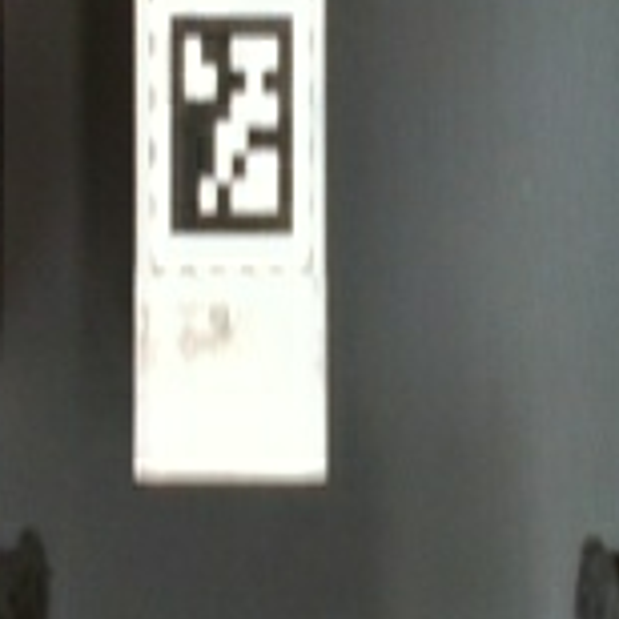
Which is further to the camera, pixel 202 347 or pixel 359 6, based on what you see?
pixel 359 6

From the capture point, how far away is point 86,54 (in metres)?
0.126

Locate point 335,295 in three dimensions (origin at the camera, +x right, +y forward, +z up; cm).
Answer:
(0.5, 13.2, 0.2)

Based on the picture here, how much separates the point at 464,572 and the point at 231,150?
72 mm

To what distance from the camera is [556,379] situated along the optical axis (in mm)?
136

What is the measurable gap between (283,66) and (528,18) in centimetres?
6.1

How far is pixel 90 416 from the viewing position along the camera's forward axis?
128mm

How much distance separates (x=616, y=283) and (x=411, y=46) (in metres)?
0.051

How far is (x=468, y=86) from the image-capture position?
13.3 cm

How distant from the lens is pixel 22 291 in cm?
12.6

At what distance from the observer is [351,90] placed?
0.131 m

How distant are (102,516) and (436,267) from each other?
0.244 ft

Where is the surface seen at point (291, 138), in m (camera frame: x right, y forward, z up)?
(-0.003, 0.100, 0.015)

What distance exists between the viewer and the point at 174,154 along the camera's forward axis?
98 mm

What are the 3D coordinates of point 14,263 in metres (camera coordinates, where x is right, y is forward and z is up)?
(-0.060, 0.126, 0.005)

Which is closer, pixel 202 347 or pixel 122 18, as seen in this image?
pixel 202 347

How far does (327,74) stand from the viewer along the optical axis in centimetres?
13.0

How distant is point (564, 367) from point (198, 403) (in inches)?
3.10

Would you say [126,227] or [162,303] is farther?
[126,227]

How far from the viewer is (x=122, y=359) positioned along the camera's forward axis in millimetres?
128
